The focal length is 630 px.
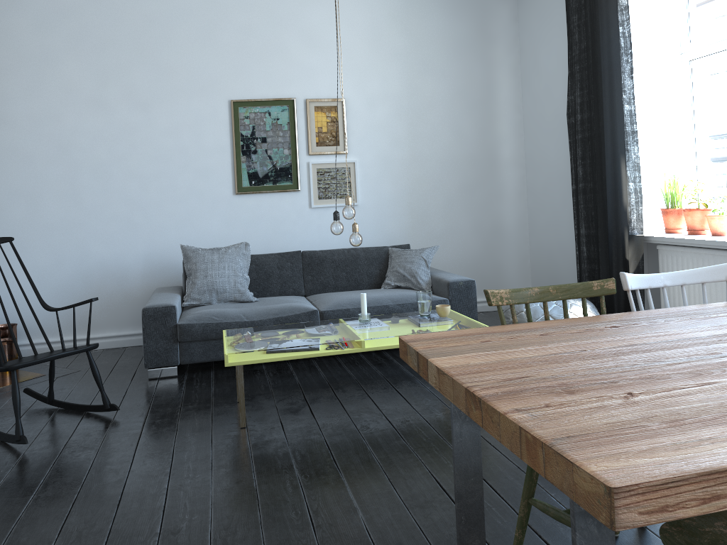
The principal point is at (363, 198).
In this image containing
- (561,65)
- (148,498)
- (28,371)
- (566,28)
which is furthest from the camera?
(561,65)

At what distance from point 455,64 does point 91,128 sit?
3.25 metres

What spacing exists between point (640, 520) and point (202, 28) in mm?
5169

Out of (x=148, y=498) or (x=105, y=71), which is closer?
(x=148, y=498)

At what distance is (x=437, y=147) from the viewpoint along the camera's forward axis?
5.82 metres

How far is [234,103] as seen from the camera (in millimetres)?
5382

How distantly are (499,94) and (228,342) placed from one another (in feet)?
22.7

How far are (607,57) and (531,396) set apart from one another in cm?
378

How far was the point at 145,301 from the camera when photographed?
5.20m

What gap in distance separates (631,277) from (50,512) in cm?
229

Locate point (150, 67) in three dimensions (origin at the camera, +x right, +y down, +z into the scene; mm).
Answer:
(-1787, -1092, 5238)

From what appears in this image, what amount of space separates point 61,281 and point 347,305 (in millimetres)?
2413

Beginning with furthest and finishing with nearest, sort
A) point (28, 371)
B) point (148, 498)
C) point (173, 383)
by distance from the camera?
1. point (28, 371)
2. point (173, 383)
3. point (148, 498)

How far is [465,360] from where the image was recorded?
5.07ft

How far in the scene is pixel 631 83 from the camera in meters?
4.28

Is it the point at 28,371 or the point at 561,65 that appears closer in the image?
the point at 28,371

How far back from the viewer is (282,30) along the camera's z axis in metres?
5.49

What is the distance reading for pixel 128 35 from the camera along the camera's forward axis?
17.1 ft

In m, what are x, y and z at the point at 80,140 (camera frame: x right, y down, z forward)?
(-2.31, -0.47, 5.10)

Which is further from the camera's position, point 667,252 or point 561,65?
point 561,65

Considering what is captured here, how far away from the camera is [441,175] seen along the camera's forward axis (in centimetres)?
583

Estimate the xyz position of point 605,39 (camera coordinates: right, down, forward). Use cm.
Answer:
(174, -114, 448)

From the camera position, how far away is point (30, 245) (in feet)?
16.4
